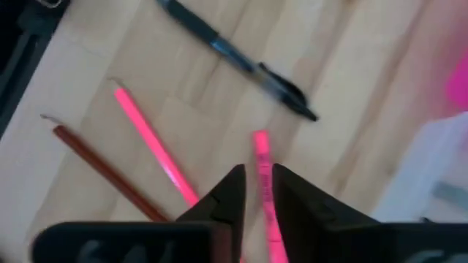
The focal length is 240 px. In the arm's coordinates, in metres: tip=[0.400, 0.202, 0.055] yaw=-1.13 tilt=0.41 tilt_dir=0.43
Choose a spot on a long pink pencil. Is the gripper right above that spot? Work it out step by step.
Long pink pencil: at (268, 208)
Going straight down, the gripper lands at: (250, 163)
Gap right in the picture ≈ 0.012 m
Gap up in the picture ≈ -0.030 m
Picture right, in the arm's axes = (cos(yaw), sin(yaw)) = (cos(-1.13), sin(-1.13)) = (0.427, -0.904)
Picture up, in the arm's axes = (-sin(yaw), cos(yaw)) = (0.904, 0.427)
Move = gap right * picture right + gap up * picture up = 0.012 * (0.427, -0.904) + (-0.030) * (0.904, 0.427) = (-0.022, -0.024) m
Goal = tip + move = (0.400, 0.202) + (-0.022, -0.024) = (0.378, 0.178) m
Length of the move = sqrt((-0.022)^2 + (-0.024)^2) = 0.033 m
Lined up (within 0.02 m)? 0.033 >= 0.02, so no
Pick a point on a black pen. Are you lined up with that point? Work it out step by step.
Black pen: at (280, 88)
Going straight down, the gripper lands at: (250, 163)
Gap right in the picture ≈ 0.019 m
Gap up in the picture ≈ 0.051 m
Picture right, in the arm's axes = (cos(yaw), sin(yaw)) = (cos(-1.13), sin(-1.13)) = (0.427, -0.904)
Picture up, in the arm's axes = (-sin(yaw), cos(yaw)) = (0.904, 0.427)
Move = gap right * picture right + gap up * picture up = 0.019 * (0.427, -0.904) + 0.051 * (0.904, 0.427) = (0.054, 0.005) m
Goal = tip + move = (0.400, 0.202) + (0.054, 0.005) = (0.454, 0.207) m
Length of the move = sqrt(0.054^2 + 0.005^2) = 0.054 m
Lined up (within 0.02 m)? 0.054 >= 0.02, so no
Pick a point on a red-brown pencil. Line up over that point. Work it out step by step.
Red-brown pencil: at (69, 138)
Going straight down, the gripper lands at: (250, 163)
Gap right in the picture ≈ -0.123 m
Gap up in the picture ≈ 0.016 m
Picture right, in the arm's axes = (cos(yaw), sin(yaw)) = (cos(-1.13), sin(-1.13)) = (0.427, -0.904)
Picture up, in the arm's axes = (-sin(yaw), cos(yaw)) = (0.904, 0.427)
Move = gap right * picture right + gap up * picture up = -0.123 * (0.427, -0.904) + 0.016 * (0.904, 0.427) = (-0.038, 0.118) m
Goal = tip + move = (0.400, 0.202) + (-0.038, 0.118) = (0.362, 0.320) m
Length of the move = sqrt((-0.038)^2 + 0.118^2) = 0.124 m
Lined up to begin with (within 0.02 m)? 0.124 >= 0.02, so no
